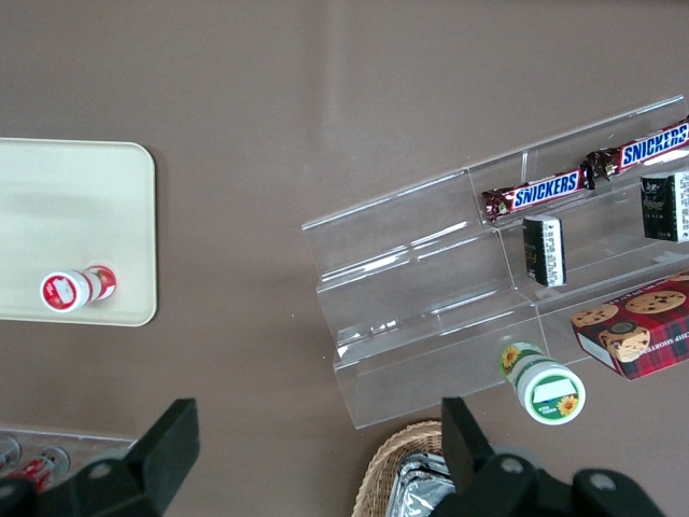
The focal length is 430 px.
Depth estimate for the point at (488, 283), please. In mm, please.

The z-distance from the camera to the point at (488, 283) is 588 mm.

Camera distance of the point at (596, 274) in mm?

Along the camera's viewing axis, the point at (596, 274) is 552 mm out.

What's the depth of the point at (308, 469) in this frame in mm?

The distance from the camera to the point at (308, 469) is 641 mm.

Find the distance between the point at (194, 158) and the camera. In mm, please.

From the lens, the point at (194, 158) is about 584 mm away.

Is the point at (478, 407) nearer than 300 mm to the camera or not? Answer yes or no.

no

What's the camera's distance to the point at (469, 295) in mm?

The z-distance from the camera to the point at (469, 295) is 591 mm.

